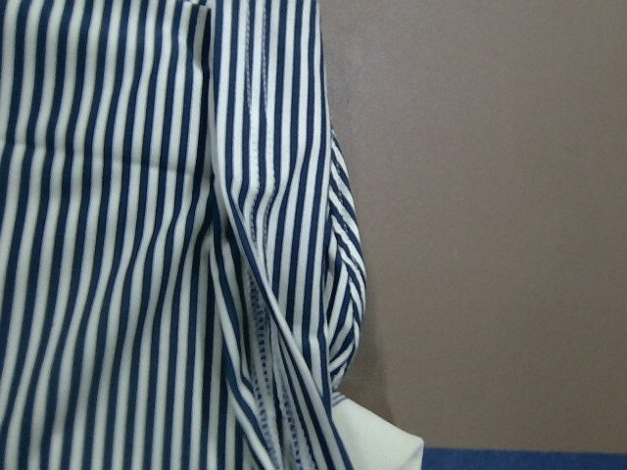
From the viewpoint of this photo, the spot at pixel (296, 218) is 6.9 inches away.
The spot at pixel (584, 99) sits 10.2 inches from the camera.
From the lens, the spot at pixel (24, 414) is about 5.5 inches away.
